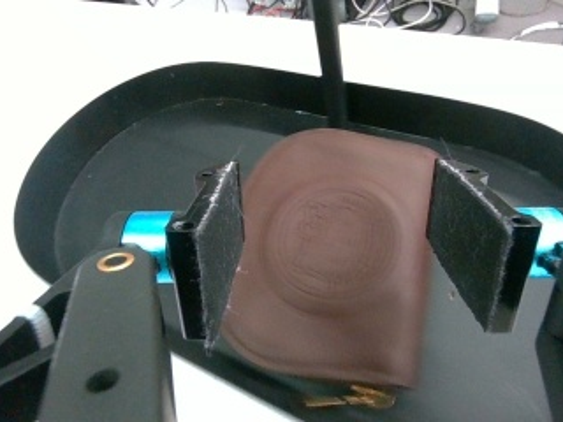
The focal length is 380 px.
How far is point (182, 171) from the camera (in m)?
0.227
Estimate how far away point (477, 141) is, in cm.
19.3
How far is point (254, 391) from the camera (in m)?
0.148
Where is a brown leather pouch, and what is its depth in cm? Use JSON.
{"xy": [326, 315], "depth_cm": 14.2}
